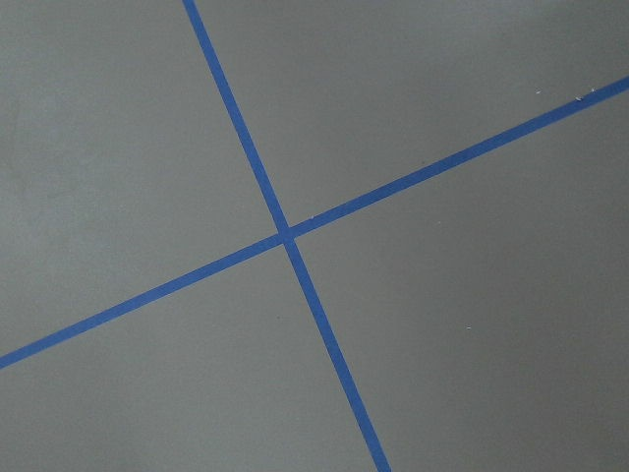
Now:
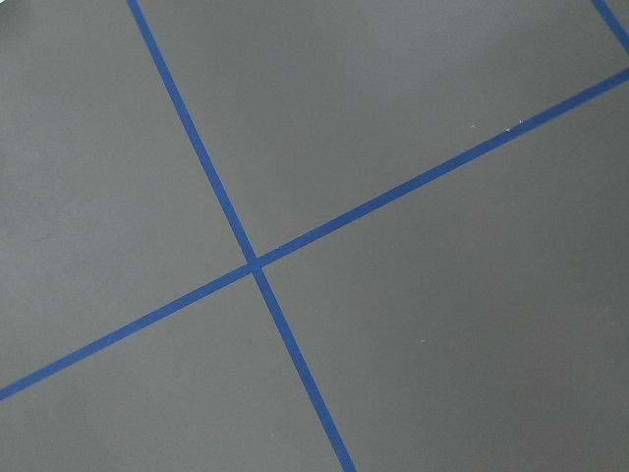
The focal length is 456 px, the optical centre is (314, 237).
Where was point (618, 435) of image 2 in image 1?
out of view
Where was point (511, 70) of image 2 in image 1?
[585, 31]
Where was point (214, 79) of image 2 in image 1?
[250, 27]
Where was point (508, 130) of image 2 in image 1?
[579, 99]
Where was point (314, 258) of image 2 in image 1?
[353, 230]
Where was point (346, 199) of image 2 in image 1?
[391, 167]
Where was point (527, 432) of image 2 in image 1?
[576, 431]
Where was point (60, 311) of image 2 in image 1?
[75, 273]
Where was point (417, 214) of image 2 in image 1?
[469, 188]
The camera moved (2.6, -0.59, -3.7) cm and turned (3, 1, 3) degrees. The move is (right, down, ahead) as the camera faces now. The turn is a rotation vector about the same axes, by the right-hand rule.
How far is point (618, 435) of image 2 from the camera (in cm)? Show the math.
Match in image 1: out of view, so can't triangulate
Depth ≈ 38.4 cm
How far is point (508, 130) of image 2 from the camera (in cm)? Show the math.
Match in image 1: (579, 99)
Lens distortion: small
Corrected for the turn = (579, 99) rotated by (-3, -1, -3) degrees = (558, 113)
Shift in x = 558 - 508 = 50 px
Pixels from centre = 558 - 314 = 244 px
Depth = (focal length · move right - pixels from centre · move ahead) / shift = (456 · 2.6 - 244 · (-3.7)) / 50 = (1185.6 - (-902.8)) / 50 = 2088.4 / 50 = 41.8 cm
